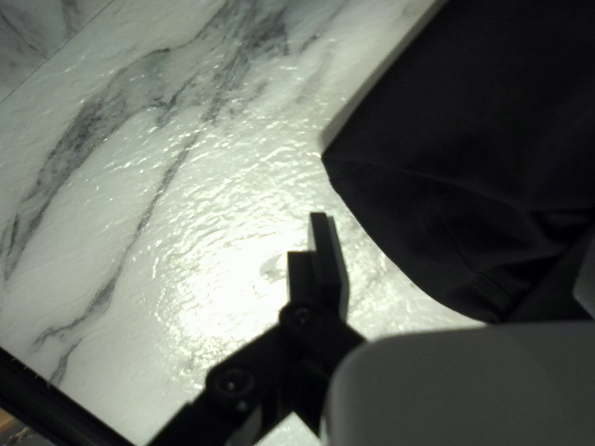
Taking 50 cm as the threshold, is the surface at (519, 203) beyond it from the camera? no
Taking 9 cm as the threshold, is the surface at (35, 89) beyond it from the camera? yes
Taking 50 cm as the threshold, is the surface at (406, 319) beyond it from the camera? no
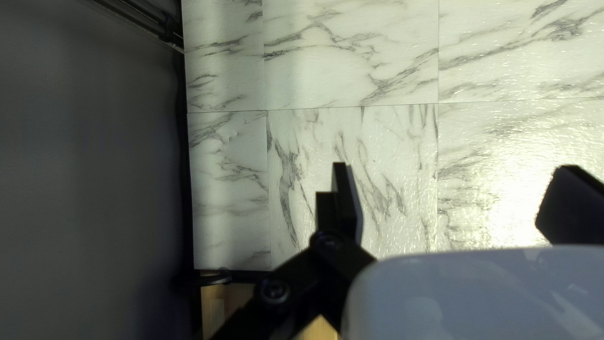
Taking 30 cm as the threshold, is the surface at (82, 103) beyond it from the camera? yes
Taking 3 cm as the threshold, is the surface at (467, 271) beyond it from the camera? yes
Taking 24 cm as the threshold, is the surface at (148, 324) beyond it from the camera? yes
